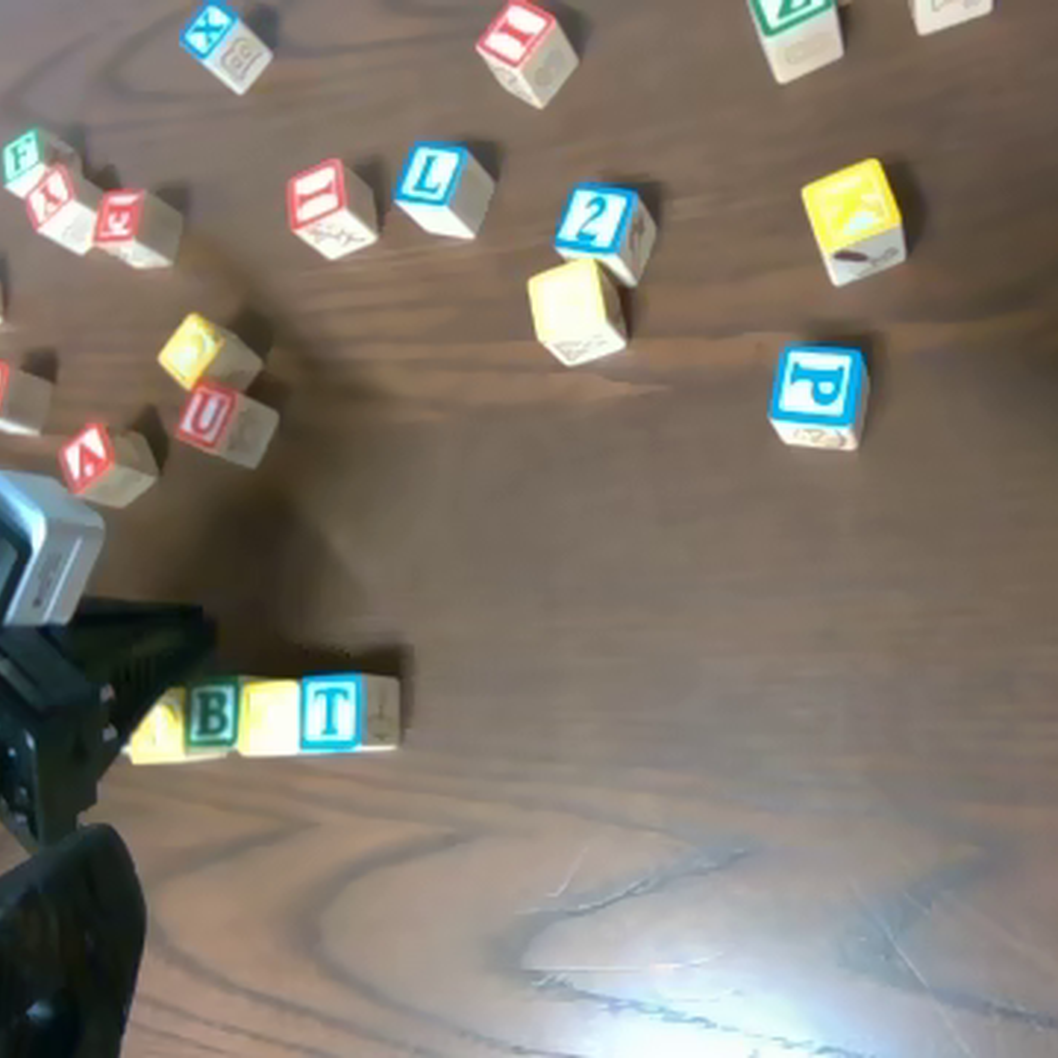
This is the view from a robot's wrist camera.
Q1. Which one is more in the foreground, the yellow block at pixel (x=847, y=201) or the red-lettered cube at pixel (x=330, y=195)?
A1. The yellow block

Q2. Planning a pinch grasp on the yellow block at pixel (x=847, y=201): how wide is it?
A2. 2.9cm

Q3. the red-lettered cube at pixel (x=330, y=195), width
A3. 4.1cm

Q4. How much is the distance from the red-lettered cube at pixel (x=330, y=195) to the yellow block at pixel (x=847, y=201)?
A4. 23.8cm

